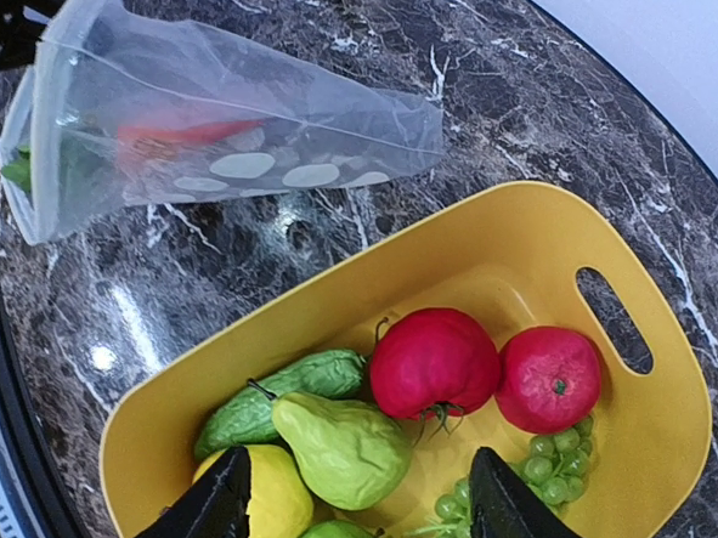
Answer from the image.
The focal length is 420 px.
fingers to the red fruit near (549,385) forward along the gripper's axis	10.6 cm
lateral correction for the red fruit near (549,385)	right
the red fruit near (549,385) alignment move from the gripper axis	11.2 cm right; 7.7 cm down
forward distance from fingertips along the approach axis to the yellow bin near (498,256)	19.9 cm
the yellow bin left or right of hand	right
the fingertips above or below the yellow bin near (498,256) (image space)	below
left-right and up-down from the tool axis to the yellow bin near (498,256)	9.9 cm right; 3.6 cm down
